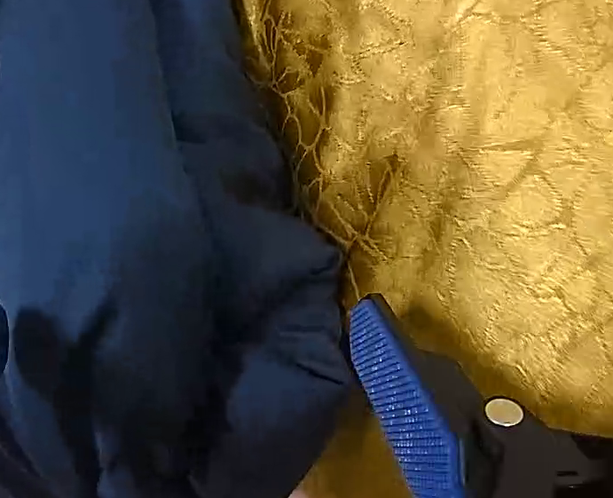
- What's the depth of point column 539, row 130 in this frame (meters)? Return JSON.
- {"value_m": 0.129}
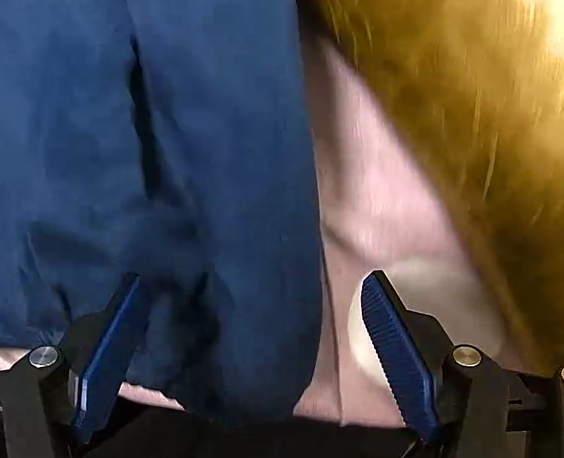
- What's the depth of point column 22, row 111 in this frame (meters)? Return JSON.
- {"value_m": 0.172}
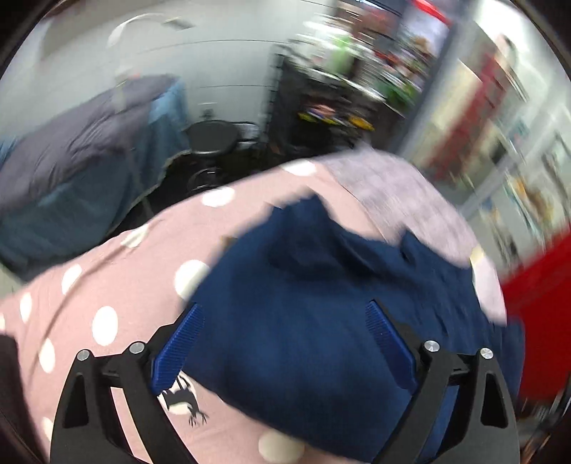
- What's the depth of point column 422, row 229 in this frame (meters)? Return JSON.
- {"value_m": 0.419}
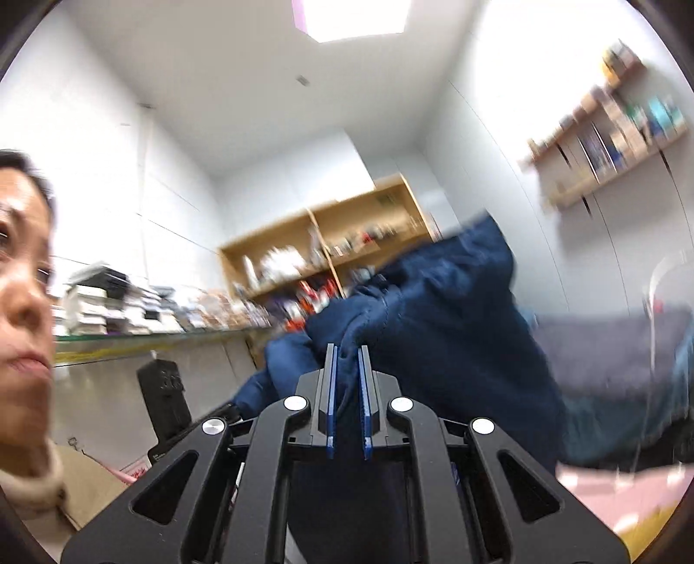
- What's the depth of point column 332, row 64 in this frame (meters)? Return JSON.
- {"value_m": 1.428}
